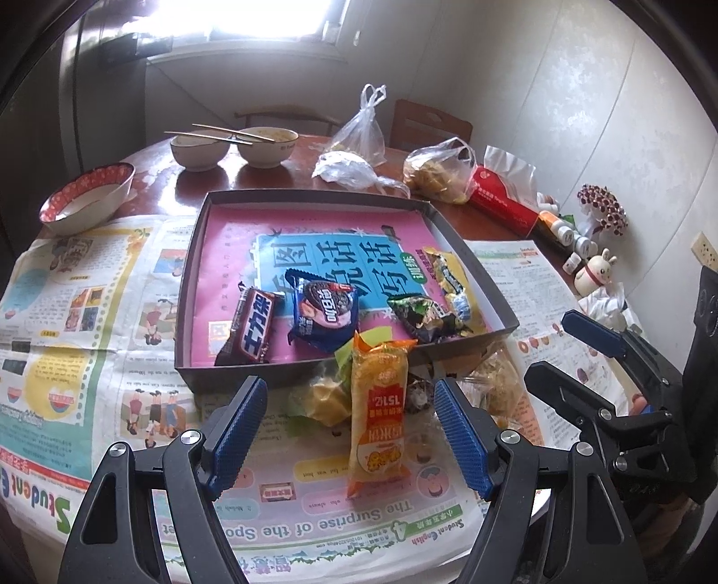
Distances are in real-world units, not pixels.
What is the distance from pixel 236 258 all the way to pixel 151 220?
16.2cm

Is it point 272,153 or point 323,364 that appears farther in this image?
point 272,153

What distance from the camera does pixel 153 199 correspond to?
0.31m

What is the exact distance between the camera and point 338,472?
0.16 meters

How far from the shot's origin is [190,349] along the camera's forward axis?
179 millimetres

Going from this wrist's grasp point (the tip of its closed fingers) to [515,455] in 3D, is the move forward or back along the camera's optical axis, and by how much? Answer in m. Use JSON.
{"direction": "back", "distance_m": 0.067}

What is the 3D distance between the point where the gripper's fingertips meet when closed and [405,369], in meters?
0.05

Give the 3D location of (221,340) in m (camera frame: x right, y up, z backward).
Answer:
(-0.101, -0.025, -0.193)

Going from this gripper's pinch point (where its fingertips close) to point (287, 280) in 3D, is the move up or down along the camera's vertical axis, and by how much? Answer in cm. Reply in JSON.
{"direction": "up", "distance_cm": 5.8}

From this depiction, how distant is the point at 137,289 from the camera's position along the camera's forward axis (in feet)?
0.68

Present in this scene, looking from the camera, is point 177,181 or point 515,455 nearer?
point 515,455

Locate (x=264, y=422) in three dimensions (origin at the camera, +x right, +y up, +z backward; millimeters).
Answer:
(-62, -79, -174)

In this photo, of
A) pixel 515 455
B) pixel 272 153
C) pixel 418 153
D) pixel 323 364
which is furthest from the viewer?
pixel 418 153

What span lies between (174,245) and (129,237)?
77 mm

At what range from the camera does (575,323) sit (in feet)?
0.53

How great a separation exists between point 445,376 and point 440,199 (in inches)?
15.18

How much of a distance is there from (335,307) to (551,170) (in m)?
1.04

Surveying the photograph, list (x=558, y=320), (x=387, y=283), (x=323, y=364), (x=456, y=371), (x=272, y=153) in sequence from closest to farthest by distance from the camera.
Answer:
(x=323, y=364) < (x=456, y=371) < (x=387, y=283) < (x=558, y=320) < (x=272, y=153)

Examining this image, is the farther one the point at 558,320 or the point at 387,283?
the point at 558,320

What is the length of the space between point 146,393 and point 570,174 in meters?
1.17

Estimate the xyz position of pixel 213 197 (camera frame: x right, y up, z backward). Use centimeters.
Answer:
(-16.4, 12.9, -27.6)

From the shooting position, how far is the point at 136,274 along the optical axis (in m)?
0.22

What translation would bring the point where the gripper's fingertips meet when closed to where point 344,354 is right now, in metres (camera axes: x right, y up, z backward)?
(-0.005, 0.007, -0.034)

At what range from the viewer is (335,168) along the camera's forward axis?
1.295 ft

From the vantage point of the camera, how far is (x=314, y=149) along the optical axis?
549mm

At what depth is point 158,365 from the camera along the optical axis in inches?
6.83

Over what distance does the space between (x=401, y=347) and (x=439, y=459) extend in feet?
0.33
